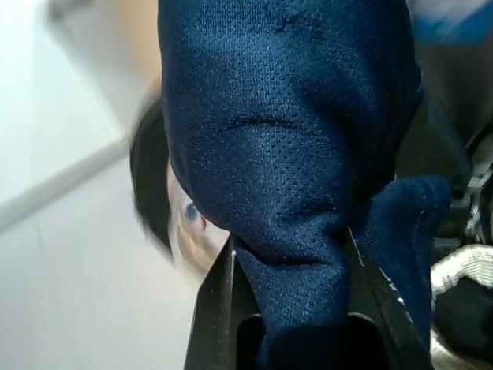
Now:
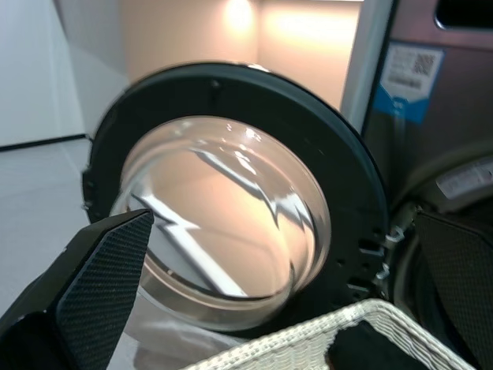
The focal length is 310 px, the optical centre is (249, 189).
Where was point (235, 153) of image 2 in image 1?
hidden
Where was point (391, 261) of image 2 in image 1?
[480, 202]
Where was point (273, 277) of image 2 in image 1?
hidden
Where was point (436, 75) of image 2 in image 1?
out of view
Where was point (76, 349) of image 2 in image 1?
on the gripper
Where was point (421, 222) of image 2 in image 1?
on the gripper
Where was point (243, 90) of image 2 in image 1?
hidden
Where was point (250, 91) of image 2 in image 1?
hidden
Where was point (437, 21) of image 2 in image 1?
out of view
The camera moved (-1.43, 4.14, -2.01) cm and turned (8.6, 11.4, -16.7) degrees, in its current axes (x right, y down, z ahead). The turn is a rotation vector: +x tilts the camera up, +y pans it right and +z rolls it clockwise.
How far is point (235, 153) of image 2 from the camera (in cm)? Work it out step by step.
Same point in image 1: hidden, so can't triangulate
Depth by eye ≈ 33.0 cm
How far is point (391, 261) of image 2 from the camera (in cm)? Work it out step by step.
Same point in image 1: (480, 202)
Lens distortion: small
With the camera's turn undone = (480, 202) rotated by (-8.6, -11.4, 16.7) degrees = (383, 297)
Parallax in y = 297 - 261 = 36 px
Pixels from centre = 297 - 189 = 108 px
Depth = (focal length * move down - pixels from centre * move ahead) / parallax = (310 * 4.14 - 108 * (-2.01)) / 36 = (1283.4 - (-217.08)) / 36 = 1500.48 / 36 = 41.7 cm
